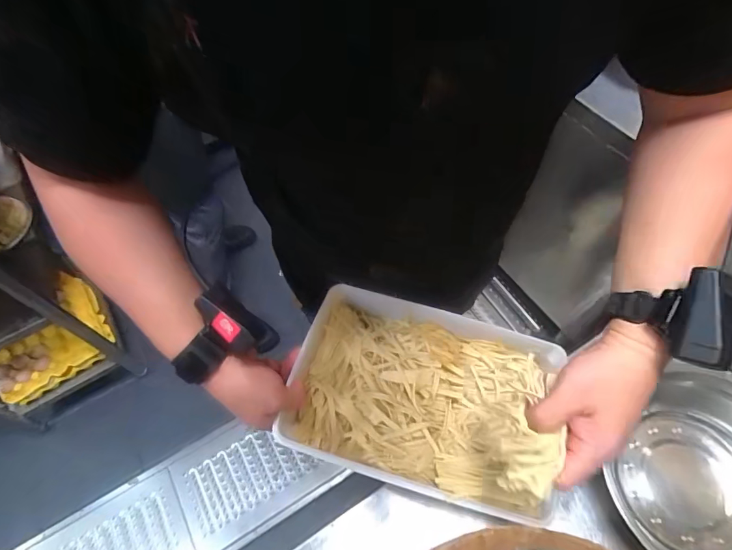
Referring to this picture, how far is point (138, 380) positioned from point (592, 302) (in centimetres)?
145.4

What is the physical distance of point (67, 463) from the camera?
4.058 ft

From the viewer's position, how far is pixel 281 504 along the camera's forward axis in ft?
3.881

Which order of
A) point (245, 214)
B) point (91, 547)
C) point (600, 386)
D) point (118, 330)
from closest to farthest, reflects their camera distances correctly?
point (600, 386) < point (91, 547) < point (118, 330) < point (245, 214)

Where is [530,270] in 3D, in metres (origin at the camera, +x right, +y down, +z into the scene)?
(0.549, -0.016, 1.430)

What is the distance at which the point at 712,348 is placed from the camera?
0.966ft

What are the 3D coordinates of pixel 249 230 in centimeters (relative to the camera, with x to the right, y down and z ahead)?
(-44.7, -17.1, 164.7)

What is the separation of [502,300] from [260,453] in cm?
92.4

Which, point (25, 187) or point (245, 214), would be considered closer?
point (25, 187)

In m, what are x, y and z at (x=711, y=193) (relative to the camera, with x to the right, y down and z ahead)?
(0.274, -0.065, 0.339)

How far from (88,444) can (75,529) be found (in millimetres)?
215

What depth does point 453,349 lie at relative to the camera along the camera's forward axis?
0.533 m

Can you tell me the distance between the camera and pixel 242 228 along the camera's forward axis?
64.04 inches

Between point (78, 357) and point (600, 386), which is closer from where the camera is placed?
point (600, 386)

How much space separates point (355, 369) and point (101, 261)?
0.292 metres

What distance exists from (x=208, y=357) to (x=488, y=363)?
1.047ft

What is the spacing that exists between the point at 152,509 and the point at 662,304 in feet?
4.406

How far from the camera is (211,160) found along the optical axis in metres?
1.201

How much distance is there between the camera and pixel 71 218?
384 mm

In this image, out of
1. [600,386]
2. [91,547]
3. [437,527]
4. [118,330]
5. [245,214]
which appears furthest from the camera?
[245,214]

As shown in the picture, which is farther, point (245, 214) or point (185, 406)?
point (245, 214)

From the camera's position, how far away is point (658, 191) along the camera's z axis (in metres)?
0.367

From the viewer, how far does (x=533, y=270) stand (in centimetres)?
142.5
